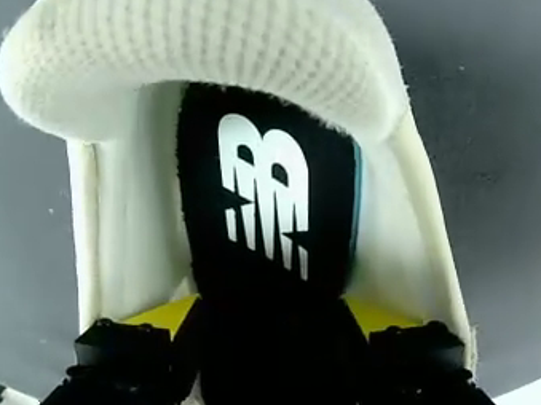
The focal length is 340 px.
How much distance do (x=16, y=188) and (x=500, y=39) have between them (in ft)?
0.886

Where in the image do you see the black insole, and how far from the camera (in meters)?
[267,201], 0.102 meters

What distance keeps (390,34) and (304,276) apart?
0.344 ft

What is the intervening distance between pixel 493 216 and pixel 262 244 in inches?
5.01

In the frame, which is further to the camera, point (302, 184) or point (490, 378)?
point (490, 378)

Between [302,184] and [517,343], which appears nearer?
[302,184]

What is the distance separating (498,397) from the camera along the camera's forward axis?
0.204 metres

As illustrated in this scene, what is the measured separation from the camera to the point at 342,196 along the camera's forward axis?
97mm

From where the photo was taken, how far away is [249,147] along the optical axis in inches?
3.78

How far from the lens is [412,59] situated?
0.419ft

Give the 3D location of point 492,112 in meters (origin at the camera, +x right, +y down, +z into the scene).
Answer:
(0.107, -0.041, 0.133)

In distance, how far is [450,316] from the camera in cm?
7.7

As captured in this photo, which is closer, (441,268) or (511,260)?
(441,268)

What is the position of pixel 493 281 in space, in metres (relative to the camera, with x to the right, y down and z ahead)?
(0.131, 0.049, 0.164)

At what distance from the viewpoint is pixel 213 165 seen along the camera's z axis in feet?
0.332

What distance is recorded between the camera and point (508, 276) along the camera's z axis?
163mm

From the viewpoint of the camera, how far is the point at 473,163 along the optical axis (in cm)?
14.2

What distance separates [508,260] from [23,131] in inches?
11.08
